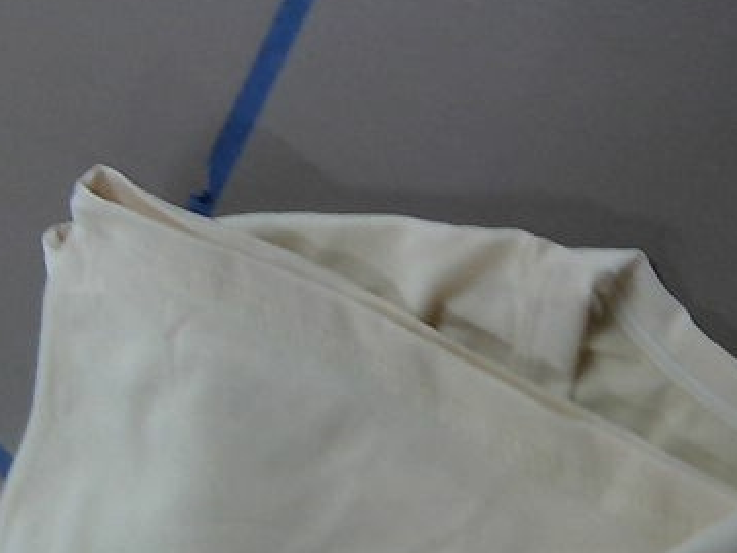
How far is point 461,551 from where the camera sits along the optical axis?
10.75 inches

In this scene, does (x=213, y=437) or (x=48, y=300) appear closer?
(x=213, y=437)

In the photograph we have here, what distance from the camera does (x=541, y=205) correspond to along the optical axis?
0.27 m

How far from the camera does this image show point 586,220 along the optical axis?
261 mm

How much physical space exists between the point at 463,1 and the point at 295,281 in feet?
0.32

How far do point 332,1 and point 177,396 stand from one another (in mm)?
133

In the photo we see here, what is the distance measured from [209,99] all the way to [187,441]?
0.11 m

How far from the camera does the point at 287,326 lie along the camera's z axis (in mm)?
289

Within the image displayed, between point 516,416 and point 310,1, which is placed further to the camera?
point 310,1

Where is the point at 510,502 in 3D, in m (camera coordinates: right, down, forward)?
(0.040, 0.063, 0.267)

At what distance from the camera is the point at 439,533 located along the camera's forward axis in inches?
10.85

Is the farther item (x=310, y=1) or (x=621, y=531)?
(x=310, y=1)

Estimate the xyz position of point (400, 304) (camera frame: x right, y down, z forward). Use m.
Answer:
(0.009, 0.008, 0.280)

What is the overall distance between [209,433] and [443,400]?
77 mm

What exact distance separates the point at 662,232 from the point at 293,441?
125 millimetres

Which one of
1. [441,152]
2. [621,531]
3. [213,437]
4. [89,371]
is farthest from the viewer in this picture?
[89,371]

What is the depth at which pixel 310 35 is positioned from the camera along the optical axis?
294 millimetres

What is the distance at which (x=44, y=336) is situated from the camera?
33.7 cm

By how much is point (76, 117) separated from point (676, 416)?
8.79 inches

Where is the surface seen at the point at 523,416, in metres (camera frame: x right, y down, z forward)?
(0.043, 0.039, 0.262)

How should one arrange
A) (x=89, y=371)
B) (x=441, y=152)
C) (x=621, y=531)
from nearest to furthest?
(x=621, y=531) → (x=441, y=152) → (x=89, y=371)

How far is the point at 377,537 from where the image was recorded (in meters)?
0.28

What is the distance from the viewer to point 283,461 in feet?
0.96
